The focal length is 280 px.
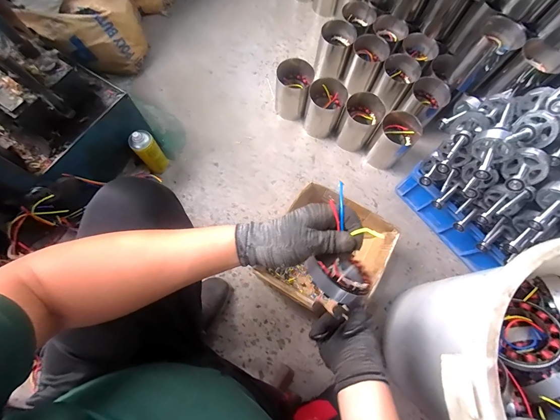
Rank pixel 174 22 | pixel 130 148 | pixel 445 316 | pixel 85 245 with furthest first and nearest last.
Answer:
1. pixel 174 22
2. pixel 130 148
3. pixel 445 316
4. pixel 85 245

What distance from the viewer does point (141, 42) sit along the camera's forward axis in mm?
989

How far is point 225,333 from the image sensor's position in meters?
0.781

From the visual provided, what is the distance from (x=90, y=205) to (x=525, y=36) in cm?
111.1

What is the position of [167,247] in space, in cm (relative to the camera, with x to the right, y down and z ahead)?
(-13.5, 4.5, 33.7)

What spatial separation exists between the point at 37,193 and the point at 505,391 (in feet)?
3.219

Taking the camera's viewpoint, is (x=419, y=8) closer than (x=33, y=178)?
No

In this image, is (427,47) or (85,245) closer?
(85,245)

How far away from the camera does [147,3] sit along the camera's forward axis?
1080mm

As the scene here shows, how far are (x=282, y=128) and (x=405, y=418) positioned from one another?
3.082 ft

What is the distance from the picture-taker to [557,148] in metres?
0.607

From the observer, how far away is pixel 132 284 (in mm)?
321

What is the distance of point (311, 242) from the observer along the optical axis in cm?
32.9

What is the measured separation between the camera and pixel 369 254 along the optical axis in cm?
78.9

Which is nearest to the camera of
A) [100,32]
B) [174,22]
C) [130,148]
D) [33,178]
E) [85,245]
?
[85,245]

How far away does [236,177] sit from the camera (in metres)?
0.927

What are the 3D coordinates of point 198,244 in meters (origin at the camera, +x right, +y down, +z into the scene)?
(-0.100, 0.042, 0.345)

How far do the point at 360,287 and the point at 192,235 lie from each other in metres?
0.278

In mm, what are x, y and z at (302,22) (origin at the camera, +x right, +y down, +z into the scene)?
(98, -808, 1209)

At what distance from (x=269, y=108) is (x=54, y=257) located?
2.805 feet

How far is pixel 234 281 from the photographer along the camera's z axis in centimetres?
82.0

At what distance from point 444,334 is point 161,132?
0.969 metres

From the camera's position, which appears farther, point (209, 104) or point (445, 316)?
point (209, 104)
